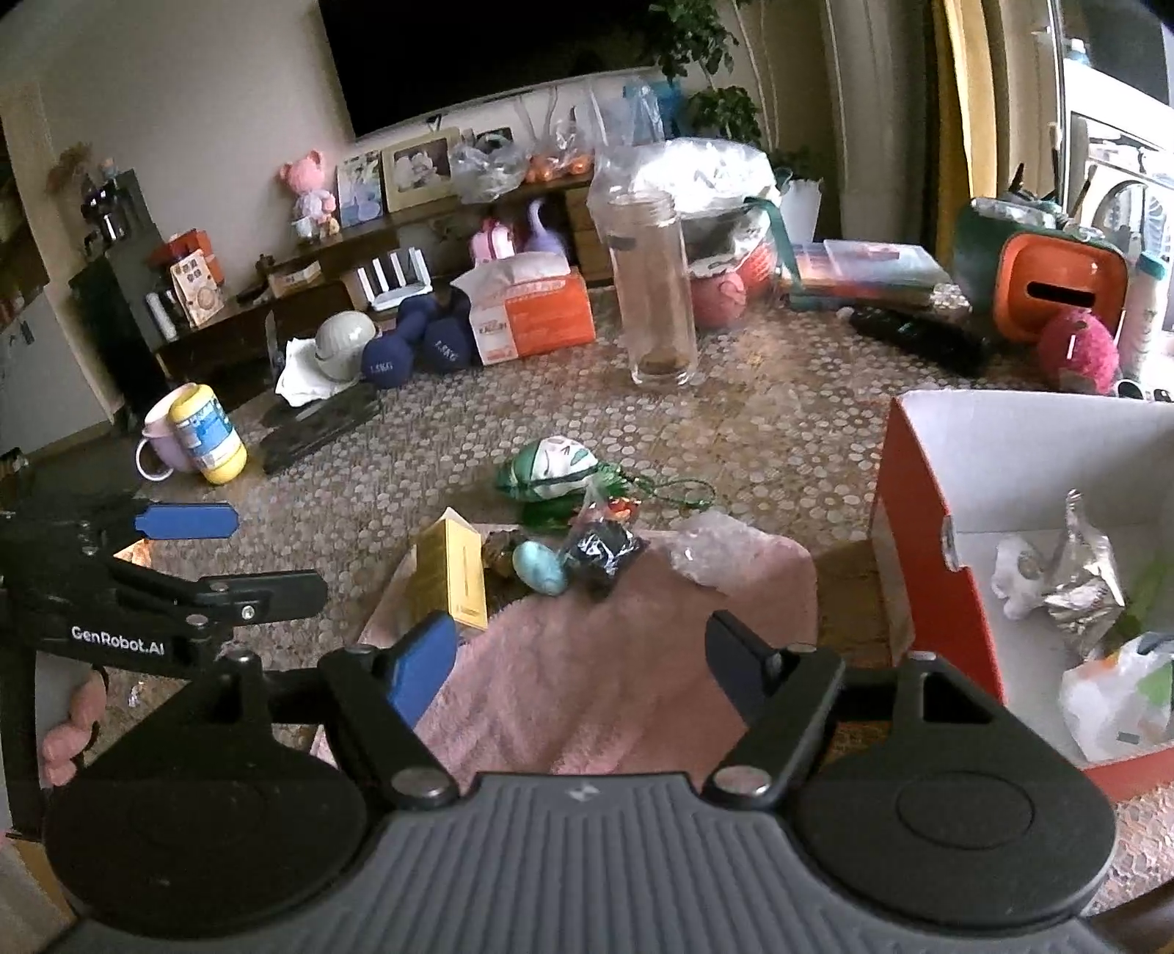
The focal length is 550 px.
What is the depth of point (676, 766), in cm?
23.6
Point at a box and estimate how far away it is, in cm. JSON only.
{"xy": [450, 577], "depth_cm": 30.5}
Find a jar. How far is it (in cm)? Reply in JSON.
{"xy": [642, 223], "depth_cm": 39.7}
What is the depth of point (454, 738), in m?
0.269
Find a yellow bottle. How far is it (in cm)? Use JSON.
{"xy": [210, 439], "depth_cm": 49.4}
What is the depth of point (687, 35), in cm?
118.9
